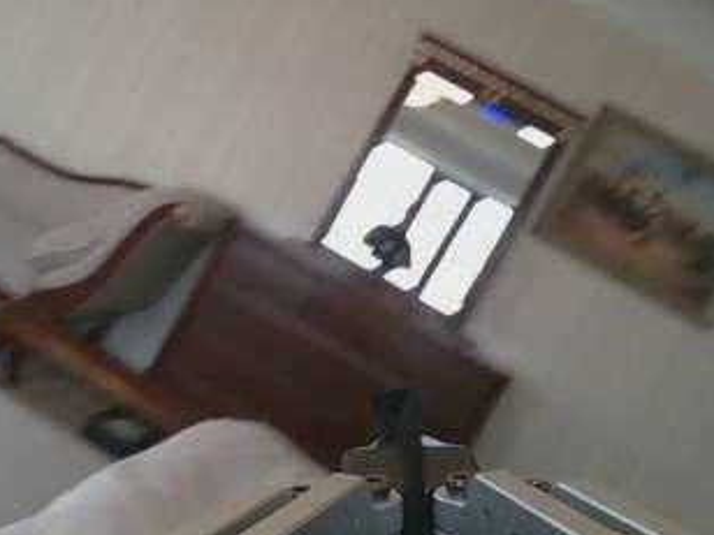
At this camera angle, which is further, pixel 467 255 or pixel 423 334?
pixel 467 255

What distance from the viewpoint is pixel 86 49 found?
3829 millimetres

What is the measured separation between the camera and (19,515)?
1.359 metres

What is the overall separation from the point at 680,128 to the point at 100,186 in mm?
2328

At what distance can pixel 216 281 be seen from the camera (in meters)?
3.304

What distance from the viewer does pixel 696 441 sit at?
3574mm

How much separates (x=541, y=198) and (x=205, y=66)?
1479 millimetres

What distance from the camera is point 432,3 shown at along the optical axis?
12.155 ft

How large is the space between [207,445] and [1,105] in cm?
284.8

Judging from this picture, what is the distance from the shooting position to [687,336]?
3586 millimetres

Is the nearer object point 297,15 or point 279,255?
point 279,255

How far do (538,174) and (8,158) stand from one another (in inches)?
85.04

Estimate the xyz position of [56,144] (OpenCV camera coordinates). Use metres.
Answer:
(-1.262, -0.518, 3.834)

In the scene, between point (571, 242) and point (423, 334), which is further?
point (571, 242)

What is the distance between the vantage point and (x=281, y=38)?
12.329ft

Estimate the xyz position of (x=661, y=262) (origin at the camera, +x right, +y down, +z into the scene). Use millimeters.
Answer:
(1196, -19, 3595)

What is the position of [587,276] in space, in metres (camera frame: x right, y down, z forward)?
(0.911, 0.036, 3.626)

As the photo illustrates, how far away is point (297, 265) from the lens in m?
3.275

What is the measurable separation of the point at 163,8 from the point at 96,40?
1.039 feet

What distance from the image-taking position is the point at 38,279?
3118 mm

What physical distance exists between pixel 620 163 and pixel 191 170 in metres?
1.732
